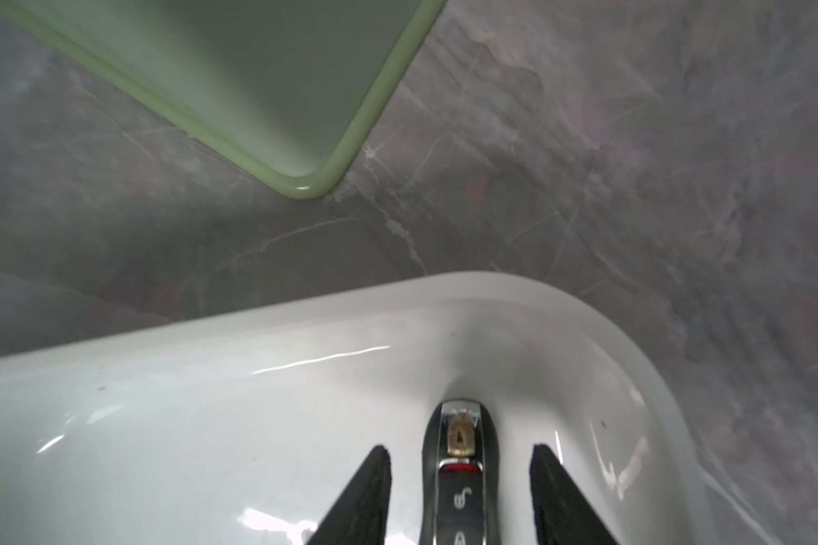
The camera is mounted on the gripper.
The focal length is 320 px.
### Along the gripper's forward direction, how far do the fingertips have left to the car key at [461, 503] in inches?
0.3 inches

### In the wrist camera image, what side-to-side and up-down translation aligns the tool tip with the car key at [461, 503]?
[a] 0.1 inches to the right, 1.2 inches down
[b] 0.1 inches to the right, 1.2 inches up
a

